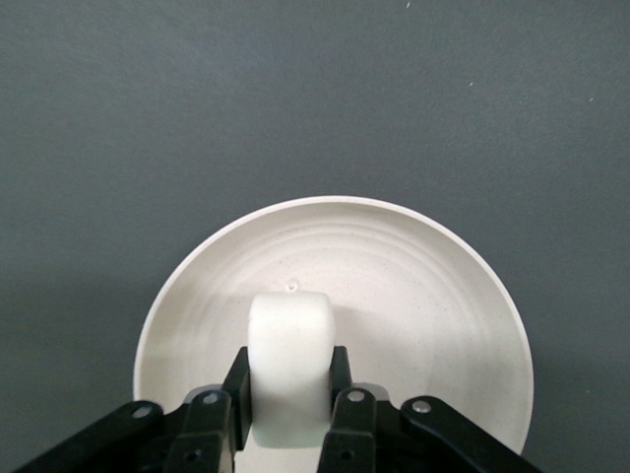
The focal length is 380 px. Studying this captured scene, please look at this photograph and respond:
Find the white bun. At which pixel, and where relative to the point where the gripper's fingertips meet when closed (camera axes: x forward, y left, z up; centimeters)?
[290, 329], offset (-1.8, 0.0, 2.8)

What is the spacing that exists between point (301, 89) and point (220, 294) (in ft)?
0.380

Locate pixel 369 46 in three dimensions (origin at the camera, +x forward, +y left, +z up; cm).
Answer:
(19.8, -2.7, 10.1)

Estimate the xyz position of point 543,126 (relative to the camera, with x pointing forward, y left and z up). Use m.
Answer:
(0.201, -0.120, 0.061)

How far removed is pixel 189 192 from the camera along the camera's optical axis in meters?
0.207

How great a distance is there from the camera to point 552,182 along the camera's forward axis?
0.204 m

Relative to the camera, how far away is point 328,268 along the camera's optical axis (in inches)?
8.02

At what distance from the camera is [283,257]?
7.92 inches

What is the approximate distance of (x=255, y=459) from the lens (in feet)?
0.723

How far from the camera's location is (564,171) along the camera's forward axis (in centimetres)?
20.3

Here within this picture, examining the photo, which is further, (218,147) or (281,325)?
(218,147)

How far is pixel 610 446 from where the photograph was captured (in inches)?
8.60

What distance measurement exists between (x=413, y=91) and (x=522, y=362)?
14.9 centimetres

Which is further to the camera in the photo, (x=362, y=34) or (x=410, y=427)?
(x=362, y=34)

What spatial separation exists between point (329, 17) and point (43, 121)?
163 millimetres

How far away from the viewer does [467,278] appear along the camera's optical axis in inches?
7.49

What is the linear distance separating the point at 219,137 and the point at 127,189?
2.29 inches
